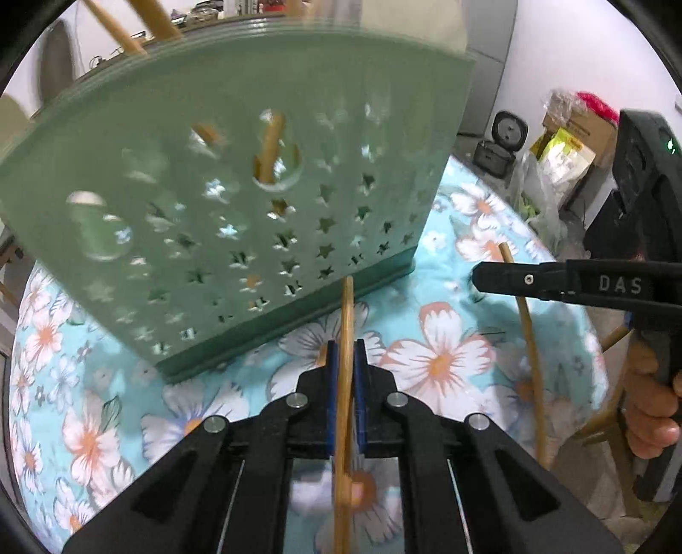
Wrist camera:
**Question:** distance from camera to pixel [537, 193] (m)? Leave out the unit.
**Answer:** 0.869

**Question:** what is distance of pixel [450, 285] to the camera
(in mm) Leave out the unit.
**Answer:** 167

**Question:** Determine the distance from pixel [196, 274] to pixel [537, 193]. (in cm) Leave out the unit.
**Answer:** 128.0

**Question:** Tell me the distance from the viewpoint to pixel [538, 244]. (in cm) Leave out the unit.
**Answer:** 20.3

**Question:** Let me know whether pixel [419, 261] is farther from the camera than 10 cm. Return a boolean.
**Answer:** true

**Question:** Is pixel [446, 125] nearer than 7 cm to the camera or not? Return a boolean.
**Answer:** false

